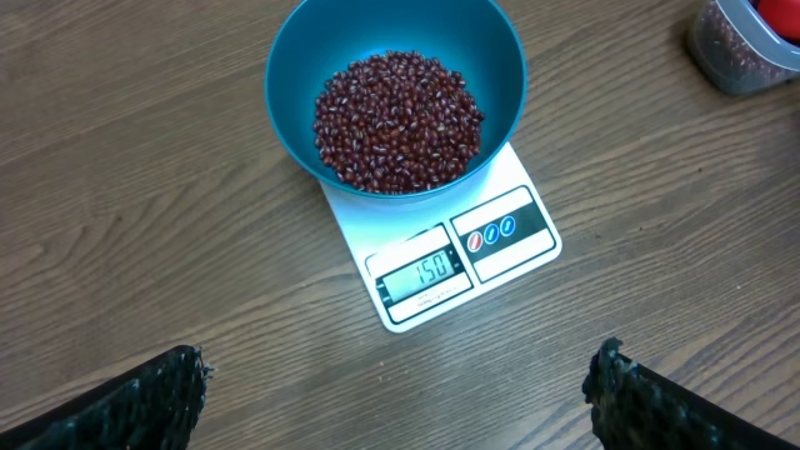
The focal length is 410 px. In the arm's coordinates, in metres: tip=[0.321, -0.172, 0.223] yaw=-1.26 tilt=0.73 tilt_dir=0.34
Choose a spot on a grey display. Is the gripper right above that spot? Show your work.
Grey display: pixel (423, 271)
Where the gripper would land: (406, 348)
Error right in the picture ≈ 0.012 m
Error up in the picture ≈ 0.057 m
Picture right, in the arm's axes = (cos(yaw), sin(yaw)) = (cos(-1.26), sin(-1.26)) = (0.306, -0.952)
Picture up, in the arm's axes = (-sin(yaw), cos(yaw)) = (0.952, 0.306)
Move = error right * picture right + error up * picture up = 0.012 * (0.306, -0.952) + 0.057 * (0.952, 0.306) = (0.058, 0.006) m
Target = tip + move = (0.321, -0.172) + (0.058, 0.006) = (0.379, -0.166) m
Distance to move = sqrt(0.058^2 + 0.006^2) = 0.058 m
Lined up (within 0.02 m)? 0.058 >= 0.02, so no
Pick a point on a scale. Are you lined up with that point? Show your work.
Scale: pixel (373, 234)
Where the gripper would land: (406, 348)
Error right in the picture ≈ -0.026 m
Error up in the picture ≈ 0.085 m
Picture right, in the arm's axes = (cos(yaw), sin(yaw)) = (cos(-1.26), sin(-1.26)) = (0.306, -0.952)
Picture up, in the arm's axes = (-sin(yaw), cos(yaw)) = (0.952, 0.306)
Move = error right * picture right + error up * picture up = -0.026 * (0.306, -0.952) + 0.085 * (0.952, 0.306) = (0.073, 0.051) m
Target = tip + move = (0.321, -0.172) + (0.073, 0.051) = (0.394, -0.121) m
Distance to move = sqrt(0.073^2 + 0.051^2) = 0.089 m
Lined up (within 0.02 m)? 0.089 >= 0.02, so no
